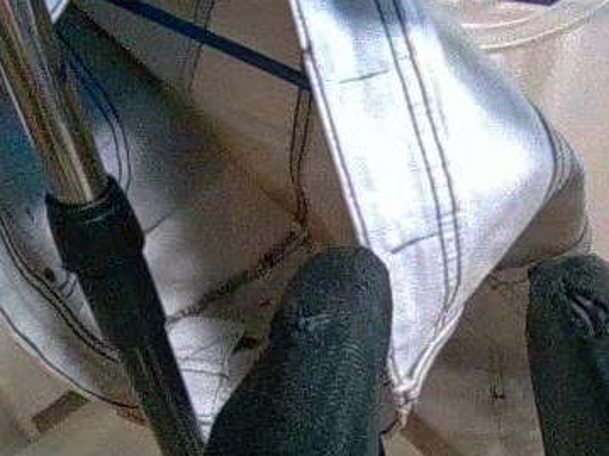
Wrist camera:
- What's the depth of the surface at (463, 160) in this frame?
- Its depth is about 24.4 centimeters.
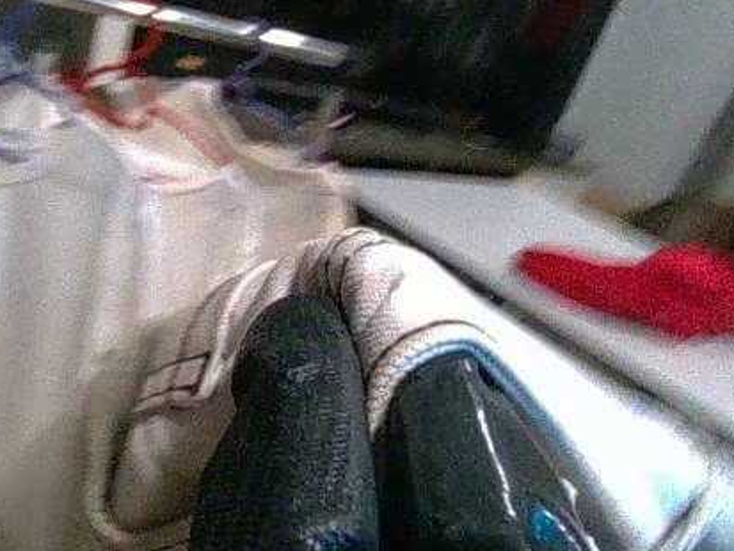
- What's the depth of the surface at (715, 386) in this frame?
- Its depth is about 93.2 centimeters.
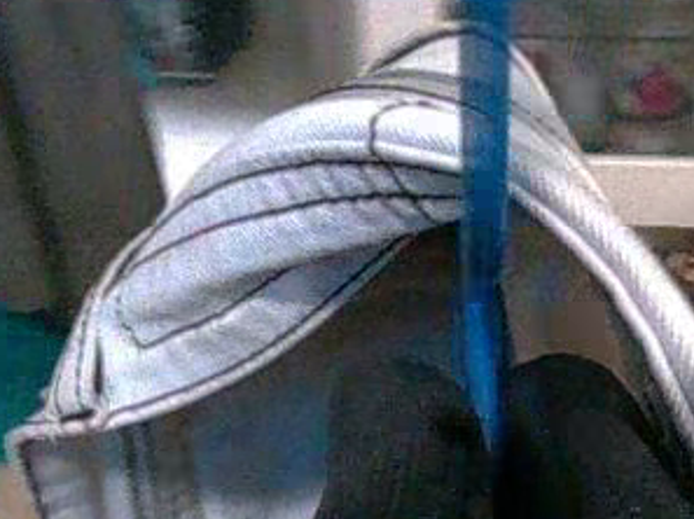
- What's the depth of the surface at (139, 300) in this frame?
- Its depth is about 11.9 centimeters.
